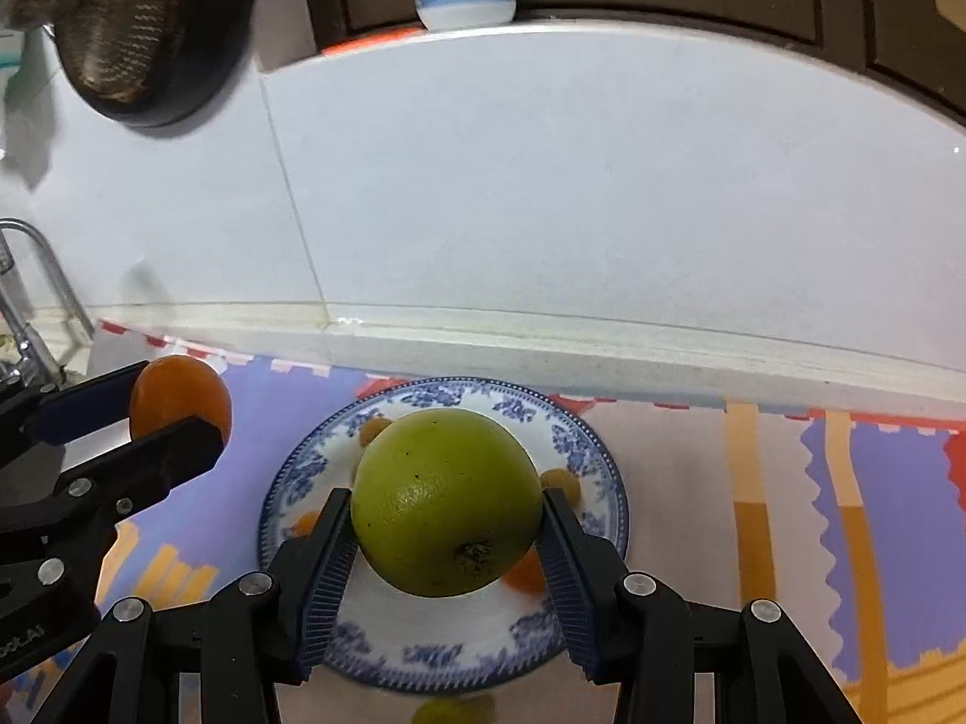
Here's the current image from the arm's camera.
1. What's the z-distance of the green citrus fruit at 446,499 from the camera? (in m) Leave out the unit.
0.093
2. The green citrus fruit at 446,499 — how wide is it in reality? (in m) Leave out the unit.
0.044
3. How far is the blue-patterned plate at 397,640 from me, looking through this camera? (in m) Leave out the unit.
0.197
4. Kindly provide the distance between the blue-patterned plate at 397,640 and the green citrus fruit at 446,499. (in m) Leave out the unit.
0.151
